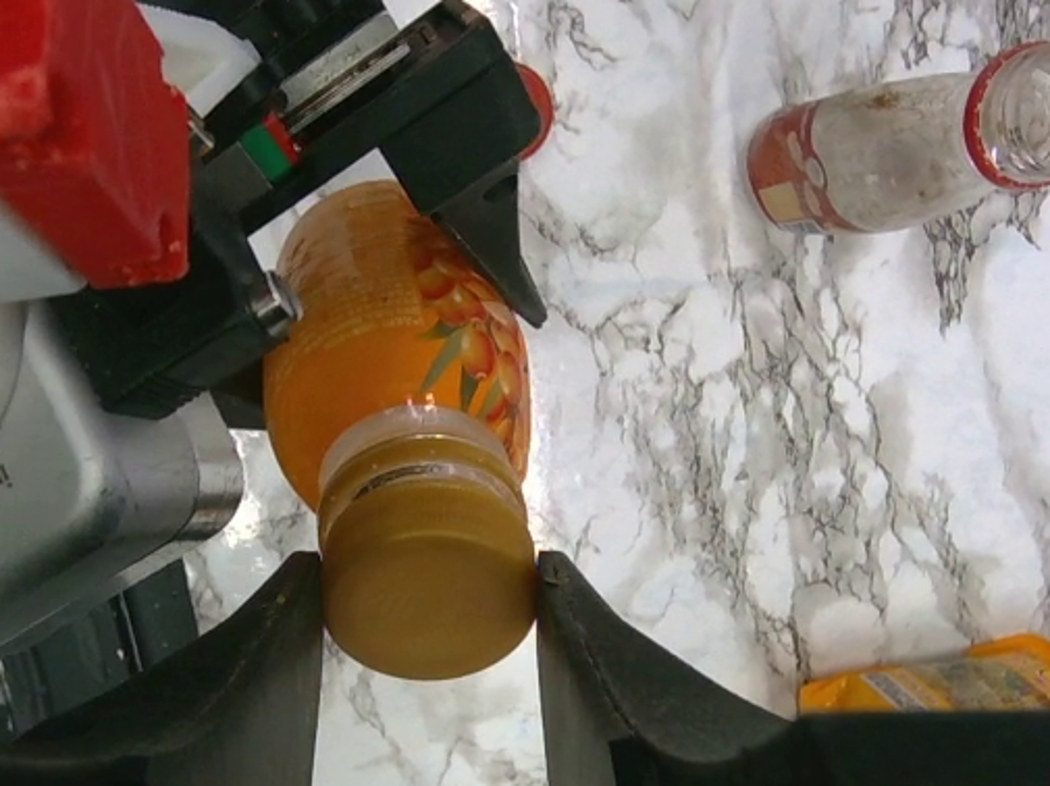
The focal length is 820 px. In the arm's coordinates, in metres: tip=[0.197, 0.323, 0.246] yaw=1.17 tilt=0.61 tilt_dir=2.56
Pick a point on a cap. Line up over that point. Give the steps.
Cap: at (427, 558)
Spot straight below the gripper: (433, 567)
Gap right in the picture ≈ -0.002 m
Gap up in the picture ≈ 0.007 m
Picture right, in the arm's axes = (cos(yaw), sin(yaw)) = (cos(1.17), sin(1.17)) = (0.390, 0.921)
Picture up, in the arm's axes = (-sin(yaw), cos(yaw)) = (-0.921, 0.390)
Move = gap right × picture right + gap up × picture up = -0.002 × (0.390, 0.921) + 0.007 × (-0.921, 0.390) = (-0.007, 0.001) m
Target = tip + move = (0.197, 0.323) + (-0.007, 0.001) = (0.190, 0.324) m
Distance to move = √((-0.007)² + 0.001²) = 0.007 m
Already lined up (within 0.02 m)? 0.007 < 0.02, so yes
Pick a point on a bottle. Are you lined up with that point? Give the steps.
Bottle: at (893, 154)
Spot straight below the gripper: (433, 567)
Gap right in the picture ≈ 0.166 m
Gap up in the picture ≈ 0.082 m
Picture right, in the arm's axes = (cos(yaw), sin(yaw)) = (cos(1.17), sin(1.17)) = (0.390, 0.921)
Picture up, in the arm's axes = (-sin(yaw), cos(yaw)) = (-0.921, 0.390)
Move = gap right × picture right + gap up × picture up = 0.166 × (0.390, 0.921) + 0.082 × (-0.921, 0.390) = (-0.011, 0.185) m
Target = tip + move = (0.197, 0.323) + (-0.011, 0.185) = (0.186, 0.508) m
Distance to move = √((-0.011)² + 0.185²) = 0.185 m
Lined up (within 0.02 m)? 0.185 ≥ 0.02, so no
